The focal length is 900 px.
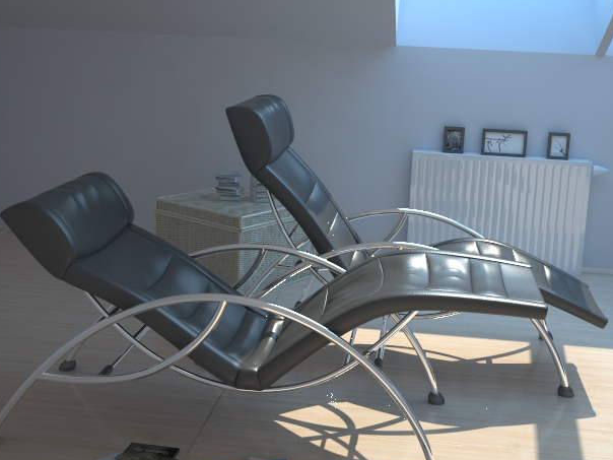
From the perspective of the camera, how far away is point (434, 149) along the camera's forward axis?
6217mm

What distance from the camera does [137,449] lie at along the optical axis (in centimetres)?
340

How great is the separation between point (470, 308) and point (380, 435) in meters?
0.81

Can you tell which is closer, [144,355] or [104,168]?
[144,355]

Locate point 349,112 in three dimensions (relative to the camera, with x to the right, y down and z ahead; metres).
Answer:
(0.30, -0.82, 6.24)

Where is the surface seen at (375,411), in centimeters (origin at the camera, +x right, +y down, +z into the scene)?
(30, 79, 393)

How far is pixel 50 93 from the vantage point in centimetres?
651

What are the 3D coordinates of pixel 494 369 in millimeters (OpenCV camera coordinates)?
(931, 686, 4462)

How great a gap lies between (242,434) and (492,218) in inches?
119

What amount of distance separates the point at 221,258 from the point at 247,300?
2162 millimetres

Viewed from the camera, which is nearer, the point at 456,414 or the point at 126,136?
the point at 456,414

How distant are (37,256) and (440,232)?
3443mm

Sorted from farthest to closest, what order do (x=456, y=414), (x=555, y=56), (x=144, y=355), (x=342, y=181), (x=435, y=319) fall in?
1. (x=342, y=181)
2. (x=555, y=56)
3. (x=435, y=319)
4. (x=144, y=355)
5. (x=456, y=414)

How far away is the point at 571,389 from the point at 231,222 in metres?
2.15

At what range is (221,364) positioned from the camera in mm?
3375

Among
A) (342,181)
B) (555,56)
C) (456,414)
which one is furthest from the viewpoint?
(342,181)

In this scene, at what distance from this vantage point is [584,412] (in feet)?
13.1

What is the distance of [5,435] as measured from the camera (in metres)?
3.61

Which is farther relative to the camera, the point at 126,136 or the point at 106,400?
the point at 126,136

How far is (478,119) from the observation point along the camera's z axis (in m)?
6.13

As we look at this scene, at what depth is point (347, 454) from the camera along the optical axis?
3547 millimetres

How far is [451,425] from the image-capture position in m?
3.82

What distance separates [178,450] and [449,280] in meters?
1.21
